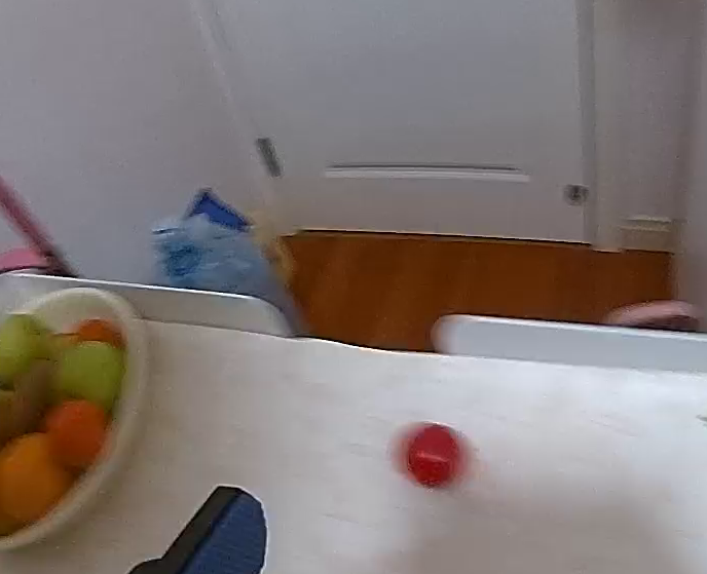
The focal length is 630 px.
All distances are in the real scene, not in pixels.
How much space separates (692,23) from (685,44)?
4.6 cm

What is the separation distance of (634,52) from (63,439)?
3.439 feet

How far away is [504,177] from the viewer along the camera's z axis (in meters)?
1.305

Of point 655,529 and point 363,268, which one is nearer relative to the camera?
point 655,529

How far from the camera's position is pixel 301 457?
326mm

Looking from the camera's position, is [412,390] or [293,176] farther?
[293,176]

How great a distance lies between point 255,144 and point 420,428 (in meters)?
1.287

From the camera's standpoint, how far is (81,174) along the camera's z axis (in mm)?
1065

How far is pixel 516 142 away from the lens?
1.226 m

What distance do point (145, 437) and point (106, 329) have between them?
8.0cm

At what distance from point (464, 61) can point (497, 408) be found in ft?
3.168

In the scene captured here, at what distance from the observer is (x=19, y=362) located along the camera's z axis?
387mm

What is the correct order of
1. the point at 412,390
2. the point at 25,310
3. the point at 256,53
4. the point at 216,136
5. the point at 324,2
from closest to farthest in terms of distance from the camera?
the point at 412,390, the point at 25,310, the point at 324,2, the point at 256,53, the point at 216,136

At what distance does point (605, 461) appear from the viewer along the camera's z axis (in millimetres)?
273

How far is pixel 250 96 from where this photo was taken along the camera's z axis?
1.378 meters

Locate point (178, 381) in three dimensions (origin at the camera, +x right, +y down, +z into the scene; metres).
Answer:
(-0.114, 0.057, 0.389)

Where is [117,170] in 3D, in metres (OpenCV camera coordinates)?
(-0.466, -0.220, 1.149)

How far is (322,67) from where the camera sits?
1262mm

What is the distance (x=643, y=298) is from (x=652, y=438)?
1050 mm

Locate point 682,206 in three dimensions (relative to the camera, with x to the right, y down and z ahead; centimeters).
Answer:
(65.4, -17.0, 113.8)

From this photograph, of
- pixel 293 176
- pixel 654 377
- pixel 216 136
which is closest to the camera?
pixel 654 377

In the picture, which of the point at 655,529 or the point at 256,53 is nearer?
the point at 655,529

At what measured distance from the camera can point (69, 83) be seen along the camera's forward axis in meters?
1.003
